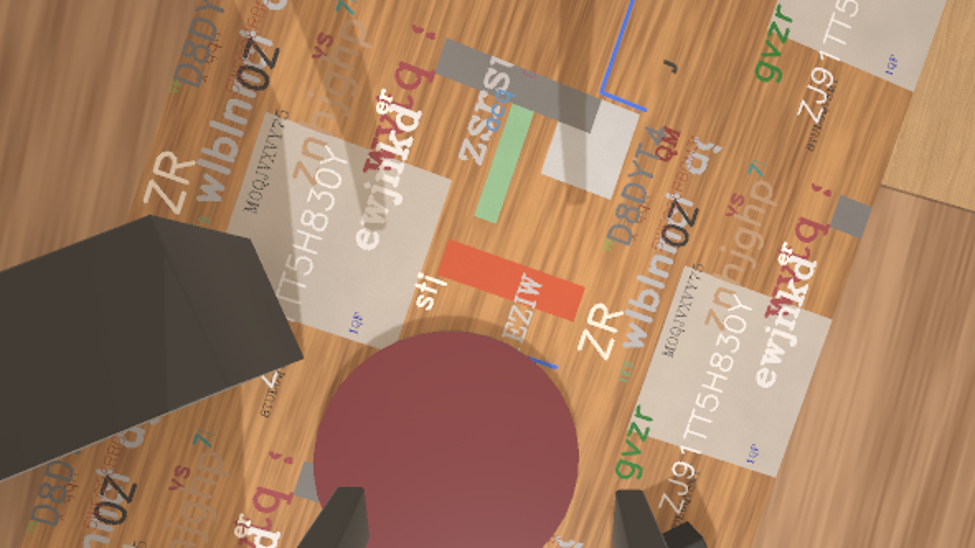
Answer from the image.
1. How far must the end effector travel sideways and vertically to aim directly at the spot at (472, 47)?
left by 1.1cm, then up by 12.9cm
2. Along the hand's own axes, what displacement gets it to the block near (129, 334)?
left by 9.2cm, then up by 4.8cm, then forward by 1.0cm
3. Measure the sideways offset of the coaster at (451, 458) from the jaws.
left by 2.0cm
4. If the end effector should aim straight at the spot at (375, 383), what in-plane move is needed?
left by 4.8cm, then up by 0.9cm
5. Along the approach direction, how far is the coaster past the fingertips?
5.8cm
